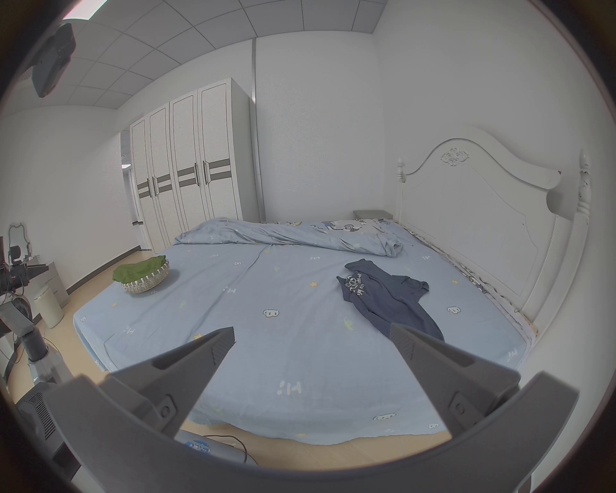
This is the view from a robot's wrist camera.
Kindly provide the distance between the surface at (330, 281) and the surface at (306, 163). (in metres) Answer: approx. 1.645 m
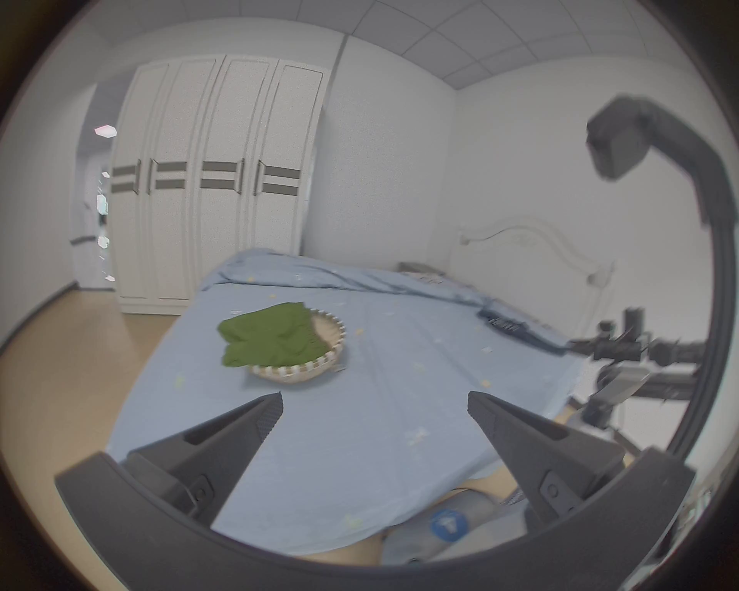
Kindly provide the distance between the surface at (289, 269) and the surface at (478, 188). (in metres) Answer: approx. 1.920 m
